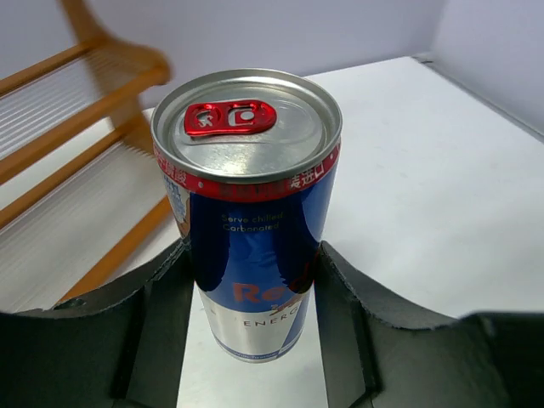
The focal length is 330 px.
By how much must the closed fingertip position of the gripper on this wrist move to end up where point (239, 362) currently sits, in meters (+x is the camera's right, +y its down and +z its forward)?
(-0.025, 0.134, 0.172)

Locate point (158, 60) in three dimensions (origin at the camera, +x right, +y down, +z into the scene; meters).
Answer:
(-0.129, -0.168, 0.381)

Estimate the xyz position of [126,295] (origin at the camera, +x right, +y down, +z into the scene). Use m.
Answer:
(-0.036, 0.022, 0.082)

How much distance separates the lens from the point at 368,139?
555mm

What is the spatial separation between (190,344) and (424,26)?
0.798 meters

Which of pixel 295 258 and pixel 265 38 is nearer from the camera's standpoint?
pixel 295 258

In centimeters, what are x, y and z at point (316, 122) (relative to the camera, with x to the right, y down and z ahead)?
(1.2, -2.2, 8.9)

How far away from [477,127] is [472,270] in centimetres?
31.3

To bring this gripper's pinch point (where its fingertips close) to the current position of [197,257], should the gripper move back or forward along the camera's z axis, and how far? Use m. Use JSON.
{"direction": "back", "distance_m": 0.040}

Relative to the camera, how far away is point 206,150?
81mm

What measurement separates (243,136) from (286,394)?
29.1 cm

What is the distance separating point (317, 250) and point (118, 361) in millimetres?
73

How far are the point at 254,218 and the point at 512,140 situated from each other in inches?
25.15

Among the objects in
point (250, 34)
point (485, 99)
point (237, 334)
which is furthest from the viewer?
point (485, 99)

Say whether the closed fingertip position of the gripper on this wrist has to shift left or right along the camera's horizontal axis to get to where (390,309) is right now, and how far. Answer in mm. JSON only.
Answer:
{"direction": "right", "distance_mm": 33}

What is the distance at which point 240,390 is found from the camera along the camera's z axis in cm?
30.5

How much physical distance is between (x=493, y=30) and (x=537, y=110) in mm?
180

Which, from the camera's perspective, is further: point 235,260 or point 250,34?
point 250,34

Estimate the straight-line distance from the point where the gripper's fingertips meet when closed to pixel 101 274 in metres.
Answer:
0.282

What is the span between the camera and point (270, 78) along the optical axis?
0.101m

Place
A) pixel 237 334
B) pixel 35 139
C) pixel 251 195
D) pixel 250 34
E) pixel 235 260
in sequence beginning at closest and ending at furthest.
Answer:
1. pixel 251 195
2. pixel 235 260
3. pixel 237 334
4. pixel 35 139
5. pixel 250 34

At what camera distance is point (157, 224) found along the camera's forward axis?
412 millimetres

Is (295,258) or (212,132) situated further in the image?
(295,258)

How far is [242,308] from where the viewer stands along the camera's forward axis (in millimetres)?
121

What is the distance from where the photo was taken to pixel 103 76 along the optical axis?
0.445m

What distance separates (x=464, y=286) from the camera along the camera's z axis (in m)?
0.377

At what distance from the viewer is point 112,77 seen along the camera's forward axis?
437 mm
